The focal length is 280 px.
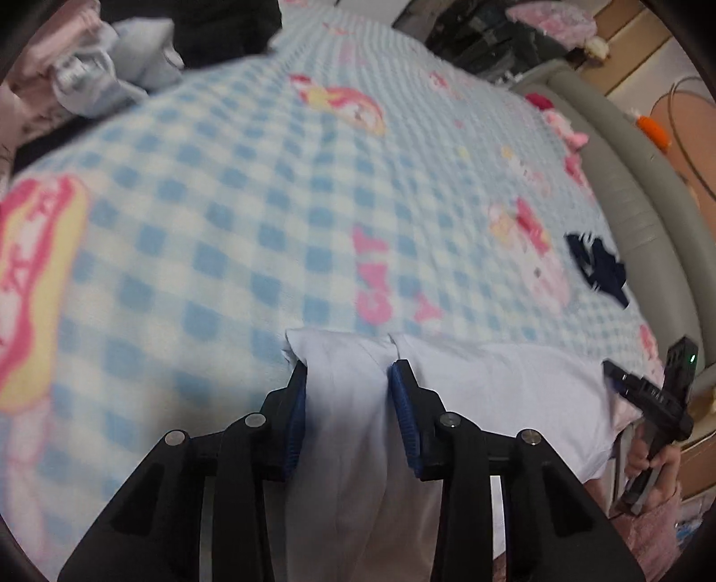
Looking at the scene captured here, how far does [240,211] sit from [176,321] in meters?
0.066

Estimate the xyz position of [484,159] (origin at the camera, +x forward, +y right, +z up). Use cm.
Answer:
(38.9, 22.9, 23.5)

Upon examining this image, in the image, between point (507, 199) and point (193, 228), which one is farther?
point (507, 199)

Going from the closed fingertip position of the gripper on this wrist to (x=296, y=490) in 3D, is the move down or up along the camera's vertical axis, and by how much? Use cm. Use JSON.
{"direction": "down", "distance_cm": 3.8}

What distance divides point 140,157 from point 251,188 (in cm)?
7.0

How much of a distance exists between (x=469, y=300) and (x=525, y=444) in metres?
0.144

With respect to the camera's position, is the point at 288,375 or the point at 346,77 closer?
the point at 288,375

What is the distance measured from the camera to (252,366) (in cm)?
10.3

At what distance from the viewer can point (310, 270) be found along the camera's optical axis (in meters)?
0.140

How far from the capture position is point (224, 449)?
0.062 meters

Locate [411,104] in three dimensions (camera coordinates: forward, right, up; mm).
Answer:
(350, 96, 303)

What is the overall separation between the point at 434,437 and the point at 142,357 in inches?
4.12

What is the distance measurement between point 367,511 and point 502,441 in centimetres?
6.2

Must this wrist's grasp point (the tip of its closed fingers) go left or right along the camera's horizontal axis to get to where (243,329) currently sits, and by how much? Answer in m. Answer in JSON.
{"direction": "left", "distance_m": 0.044}

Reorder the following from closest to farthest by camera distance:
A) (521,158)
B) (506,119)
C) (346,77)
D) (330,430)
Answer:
(330,430)
(346,77)
(521,158)
(506,119)

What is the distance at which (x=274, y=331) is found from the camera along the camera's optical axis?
11.6 cm

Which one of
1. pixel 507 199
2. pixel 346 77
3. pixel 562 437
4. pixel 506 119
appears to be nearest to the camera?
pixel 562 437

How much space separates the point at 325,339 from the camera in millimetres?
118

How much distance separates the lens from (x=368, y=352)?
0.121 metres

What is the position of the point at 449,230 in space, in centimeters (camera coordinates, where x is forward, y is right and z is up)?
(21.8, 8.4, 5.6)

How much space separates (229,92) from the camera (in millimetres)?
162

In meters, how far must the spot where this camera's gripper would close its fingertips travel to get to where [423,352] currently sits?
0.037

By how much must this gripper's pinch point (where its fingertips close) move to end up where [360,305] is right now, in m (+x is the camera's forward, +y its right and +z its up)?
(0.015, 0.005, 0.031)

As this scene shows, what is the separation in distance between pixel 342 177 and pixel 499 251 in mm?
189

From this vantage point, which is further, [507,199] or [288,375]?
[507,199]

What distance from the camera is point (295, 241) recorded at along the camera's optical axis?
0.465 feet

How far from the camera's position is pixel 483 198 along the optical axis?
294 mm
